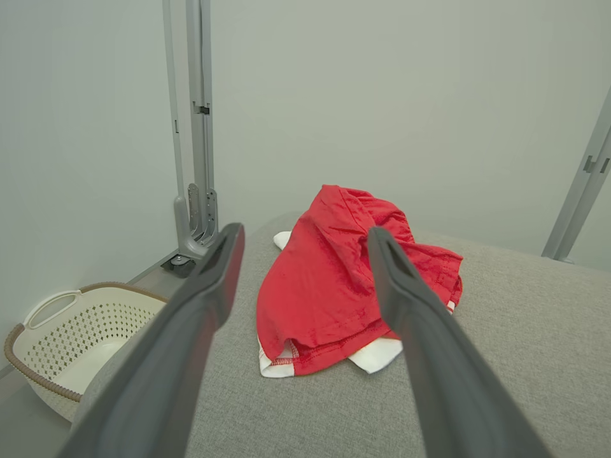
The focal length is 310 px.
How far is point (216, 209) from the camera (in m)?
0.975
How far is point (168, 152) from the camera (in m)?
0.781
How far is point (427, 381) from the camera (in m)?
0.062
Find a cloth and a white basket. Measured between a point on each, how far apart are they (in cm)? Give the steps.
Cloth: at (320, 323), depth ≈ 28.6 cm
White basket: at (60, 348), depth ≈ 60.1 cm
Gap across the image ≈ 51.9 cm
Depth gap = 60.1 − 28.6 = 31.5 cm
Distance = √(gap across the image² + depth gap²) = √(51.9² + 31.5²) = 60.7 cm
